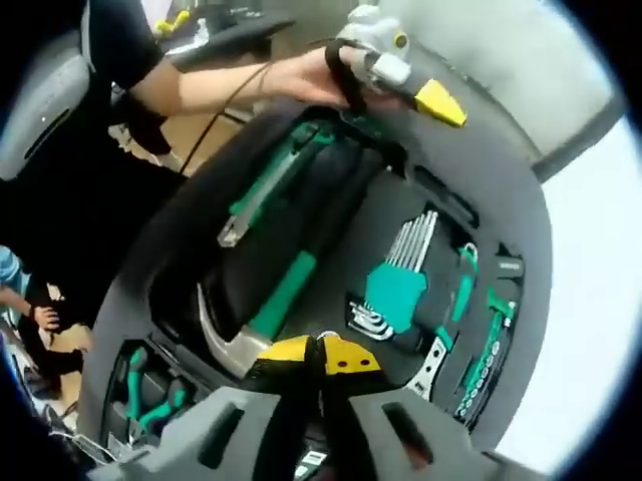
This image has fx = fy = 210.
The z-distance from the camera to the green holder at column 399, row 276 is 16 centimetres.
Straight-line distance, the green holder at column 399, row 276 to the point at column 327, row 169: 11 centimetres.
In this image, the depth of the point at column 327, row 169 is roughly 18 centimetres.
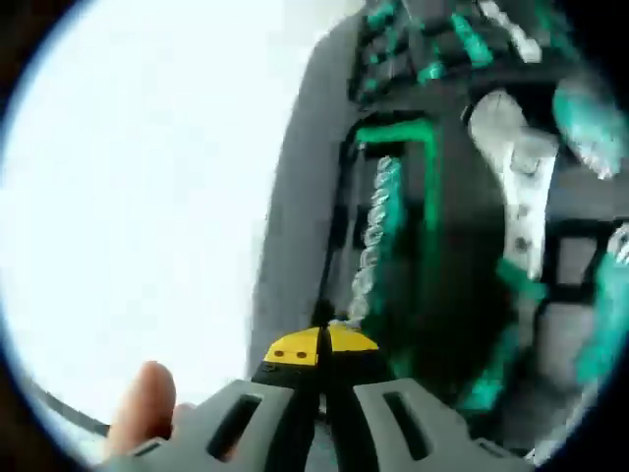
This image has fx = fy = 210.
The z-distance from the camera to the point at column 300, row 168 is 29 centimetres.
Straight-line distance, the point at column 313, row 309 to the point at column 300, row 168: 20 centimetres.
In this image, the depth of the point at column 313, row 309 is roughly 17 centimetres.
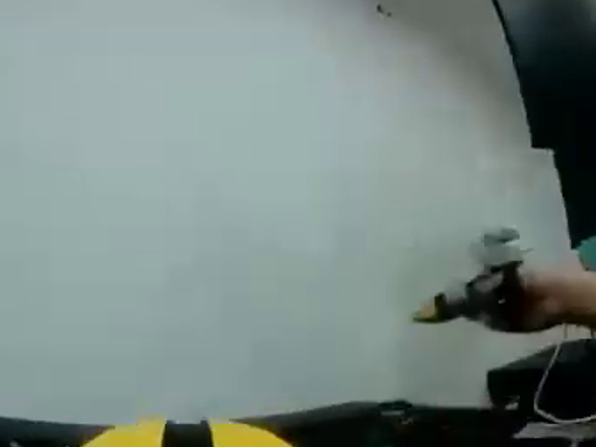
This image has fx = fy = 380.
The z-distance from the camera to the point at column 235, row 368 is 68 centimetres.
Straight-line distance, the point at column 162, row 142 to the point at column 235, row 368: 48 centimetres.
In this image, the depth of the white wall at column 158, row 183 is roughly 69 centimetres.
